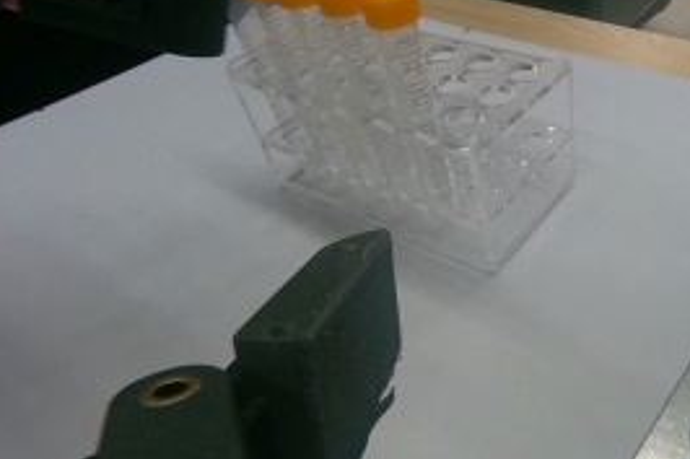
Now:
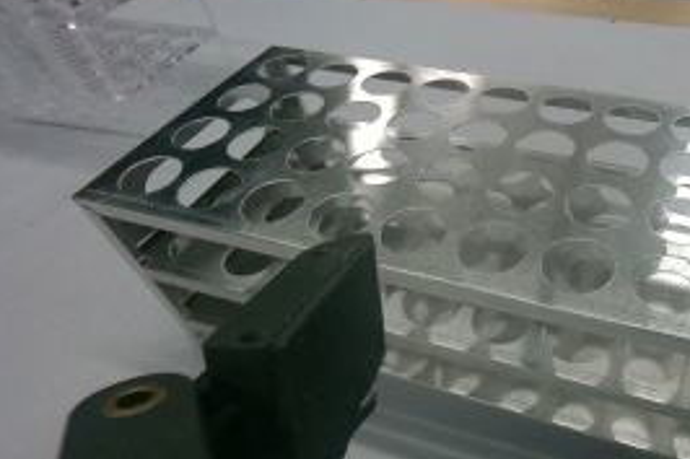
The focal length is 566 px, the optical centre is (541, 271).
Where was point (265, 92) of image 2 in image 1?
out of view
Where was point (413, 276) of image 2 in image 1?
out of view
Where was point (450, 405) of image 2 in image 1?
out of view
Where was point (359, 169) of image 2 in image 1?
out of view
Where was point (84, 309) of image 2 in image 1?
out of view
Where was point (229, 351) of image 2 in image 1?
on the gripper
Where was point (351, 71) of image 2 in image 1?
out of view
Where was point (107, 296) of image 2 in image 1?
out of view
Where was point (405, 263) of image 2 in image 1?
out of view
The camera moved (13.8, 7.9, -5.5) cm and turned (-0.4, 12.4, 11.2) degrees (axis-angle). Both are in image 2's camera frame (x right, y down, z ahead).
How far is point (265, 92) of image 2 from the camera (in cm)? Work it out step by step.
In image 1: out of view, so can't triangulate
Estimated depth: about 21.3 cm
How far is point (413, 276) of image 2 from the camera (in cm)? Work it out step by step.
In image 1: out of view, so can't triangulate
Estimated depth: about 14.7 cm
